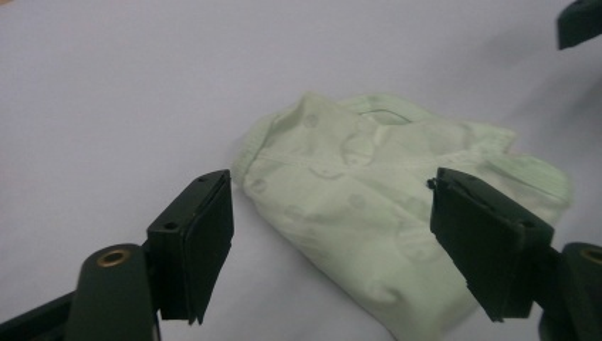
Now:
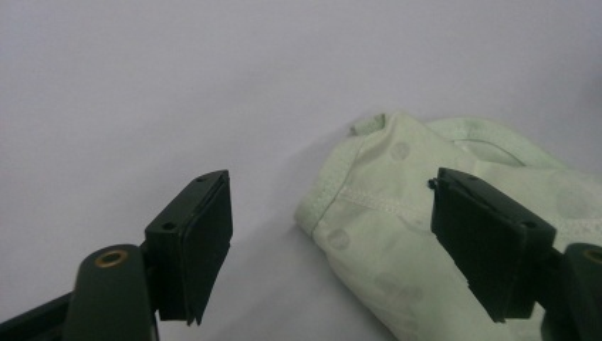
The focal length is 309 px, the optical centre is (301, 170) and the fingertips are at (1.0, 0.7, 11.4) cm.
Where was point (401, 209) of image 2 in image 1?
[311, 163]
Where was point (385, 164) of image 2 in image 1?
[299, 131]
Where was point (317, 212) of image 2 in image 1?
[242, 168]
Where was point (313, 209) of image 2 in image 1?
[239, 167]
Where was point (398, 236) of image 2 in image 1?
[307, 181]
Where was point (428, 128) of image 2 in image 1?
[333, 103]
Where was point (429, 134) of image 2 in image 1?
[333, 106]
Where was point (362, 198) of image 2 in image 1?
[278, 156]
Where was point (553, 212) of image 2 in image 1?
[427, 152]
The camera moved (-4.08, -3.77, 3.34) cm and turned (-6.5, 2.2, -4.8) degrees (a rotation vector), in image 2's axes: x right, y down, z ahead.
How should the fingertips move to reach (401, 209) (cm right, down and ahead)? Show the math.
Match in image 1: (311, 163)
Lens distortion: small
With the camera's turn undone = (311, 163) rotated by (6.5, -2.2, 4.8) degrees = (301, 128)
Disparity in x = 301 - 401 = -100 px
Pixels from centre = 301 - 301 = 0 px
Depth = (focal length * move right - pixels from centre * move ahead) / disparity = (309 * (-4.08) - 0 * 3.34) / (-100) = (-1260.72 - 0) / (-100) = -1260.72 / (-100) = 12.6 cm
Right of the camera = (x - centre x) * depth / focal length = (401 - 301) * 12.6 / 309 = 4.1 cm
Down from the camera = (y - centre y) * depth / focal length = (209 - 170) * 12.6 / 309 = 1.6 cm
From the fingertips = (right, down, depth) - fingertips = (4.1, 1.6, 12.6) - (1.0, 0.7, 11.4) = (3.1, 0.9, 1.2) cm
Between the fingers? maybe
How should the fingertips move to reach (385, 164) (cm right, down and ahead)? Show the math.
Match in image 1: (299, 131)
Lens distortion: small
With the camera's turn undone = (299, 131) rotated by (6.5, -2.2, 4.8) degrees = (292, 94)
Disparity in x = 292 - 385 = -93 px
Pixels from centre = 292 - 301 = -9 px
Depth = (focal length * move right - pixels from centre * move ahead) / disparity = (309 * (-4.08) - (-9) * 3.34) / (-93) = (-1260.72 - (-30.06)) / (-93) = -1230.66 / (-93) = 13.2 cm
Right of the camera = (x - centre x) * depth / focal length = (385 - 301) * 13.2 / 309 = 3.6 cm
Down from the camera = (y - centre y) * depth / focal length = (164 - 170) * 13.2 / 309 = -0.3 cm
From the fingertips = (right, down, depth) - fingertips = (3.6, -0.3, 13.2) - (1.0, 0.7, 11.4) = (2.6, -1.0, 1.8) cm
Between the fingers? no
